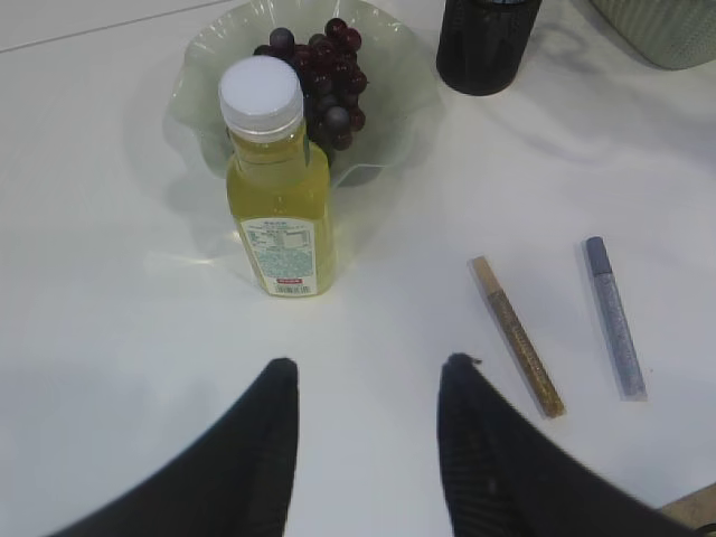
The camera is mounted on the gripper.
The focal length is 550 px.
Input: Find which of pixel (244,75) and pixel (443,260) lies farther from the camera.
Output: pixel (443,260)
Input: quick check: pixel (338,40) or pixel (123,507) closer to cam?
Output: pixel (123,507)
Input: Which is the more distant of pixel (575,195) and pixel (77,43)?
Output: pixel (77,43)
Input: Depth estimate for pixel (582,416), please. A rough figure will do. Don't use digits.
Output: three hundred ninety-five millimetres
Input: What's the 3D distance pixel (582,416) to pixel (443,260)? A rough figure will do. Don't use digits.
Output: one hundred fifty-two millimetres
